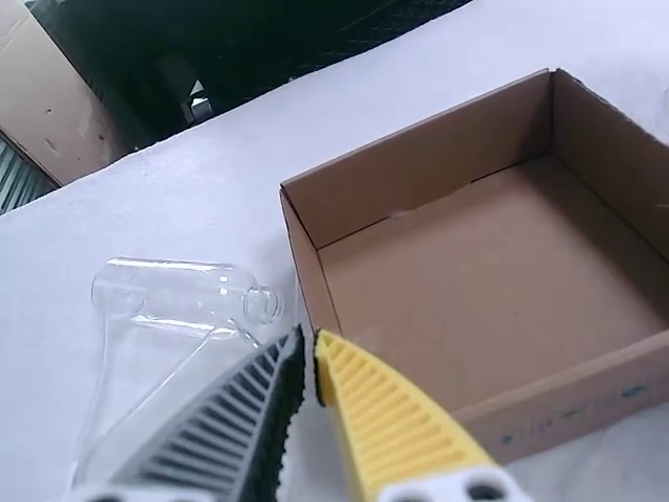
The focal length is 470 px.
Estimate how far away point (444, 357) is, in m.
0.208
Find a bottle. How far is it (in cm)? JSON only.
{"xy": [157, 293], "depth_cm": 29.4}
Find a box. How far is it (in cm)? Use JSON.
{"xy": [486, 246], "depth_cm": 24.1}
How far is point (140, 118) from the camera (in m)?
1.283
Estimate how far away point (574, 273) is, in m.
0.216
